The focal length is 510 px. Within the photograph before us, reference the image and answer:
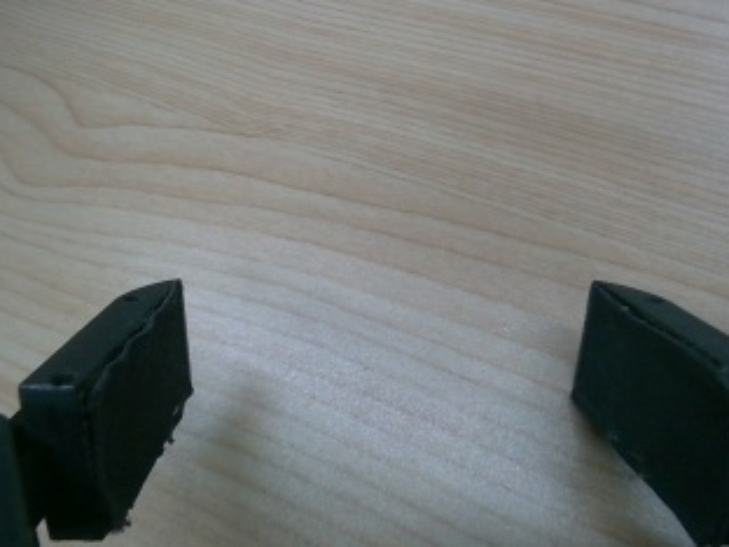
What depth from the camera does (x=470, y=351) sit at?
11.9cm

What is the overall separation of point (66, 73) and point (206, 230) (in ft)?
0.311

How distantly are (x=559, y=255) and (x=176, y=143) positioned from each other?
11.7 cm

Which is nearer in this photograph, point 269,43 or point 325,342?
point 325,342

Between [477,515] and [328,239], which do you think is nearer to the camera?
[477,515]

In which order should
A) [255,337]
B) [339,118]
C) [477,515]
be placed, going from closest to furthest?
[477,515] → [255,337] → [339,118]

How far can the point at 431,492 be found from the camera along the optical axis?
10.6 centimetres

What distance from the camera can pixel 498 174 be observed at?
0.141m

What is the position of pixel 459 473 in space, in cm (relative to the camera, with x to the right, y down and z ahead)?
(2.0, 4.2, 10.8)

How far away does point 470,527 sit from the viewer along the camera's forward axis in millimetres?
103

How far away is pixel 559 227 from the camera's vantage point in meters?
0.132

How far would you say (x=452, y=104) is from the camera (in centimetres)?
15.3

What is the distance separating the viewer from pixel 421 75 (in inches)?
6.29

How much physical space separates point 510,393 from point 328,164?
3.14 inches

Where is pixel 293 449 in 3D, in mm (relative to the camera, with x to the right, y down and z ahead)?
(-16, 39, 112)

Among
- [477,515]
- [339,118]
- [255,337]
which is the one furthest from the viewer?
[339,118]

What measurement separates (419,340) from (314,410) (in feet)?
0.097

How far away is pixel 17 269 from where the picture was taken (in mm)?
141

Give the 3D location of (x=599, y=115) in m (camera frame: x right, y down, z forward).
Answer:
(0.066, -0.045, 0.147)

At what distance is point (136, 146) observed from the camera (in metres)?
0.158

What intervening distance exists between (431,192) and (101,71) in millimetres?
128

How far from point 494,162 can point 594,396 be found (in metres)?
0.072
